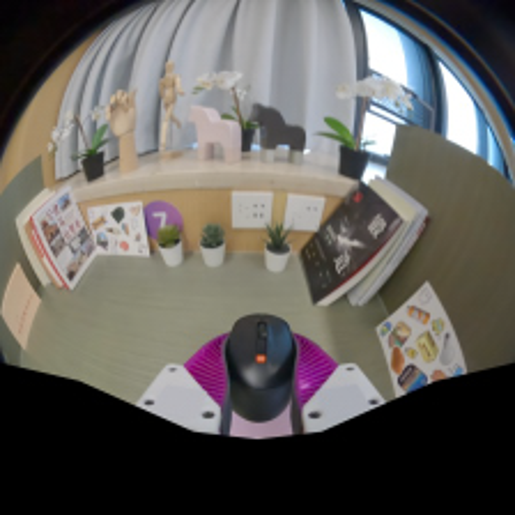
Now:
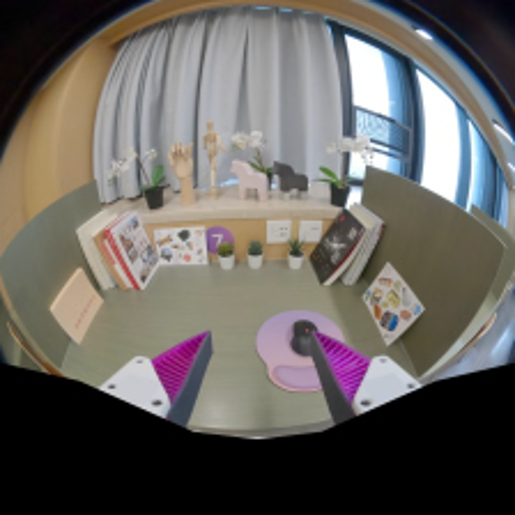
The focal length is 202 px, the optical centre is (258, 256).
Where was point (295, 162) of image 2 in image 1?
[290, 119]
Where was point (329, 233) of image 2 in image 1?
[335, 219]
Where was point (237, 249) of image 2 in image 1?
[189, 236]
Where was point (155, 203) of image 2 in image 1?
[93, 173]
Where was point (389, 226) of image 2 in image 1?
[436, 222]
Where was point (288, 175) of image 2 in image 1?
[274, 126]
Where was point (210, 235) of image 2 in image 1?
[150, 214]
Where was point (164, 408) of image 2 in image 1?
on the gripper
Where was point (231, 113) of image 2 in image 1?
[208, 62]
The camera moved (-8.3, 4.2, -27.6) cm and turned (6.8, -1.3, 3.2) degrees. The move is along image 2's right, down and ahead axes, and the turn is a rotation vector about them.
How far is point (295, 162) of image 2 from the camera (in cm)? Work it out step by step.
Same point in image 1: (290, 119)
Lens distortion: too large to triangulate
Estimated depth ~ 96.6 cm
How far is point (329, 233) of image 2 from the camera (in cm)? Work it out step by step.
Same point in image 1: (335, 219)
Lens distortion: too large to triangulate
Estimated depth ~ 71.9 cm
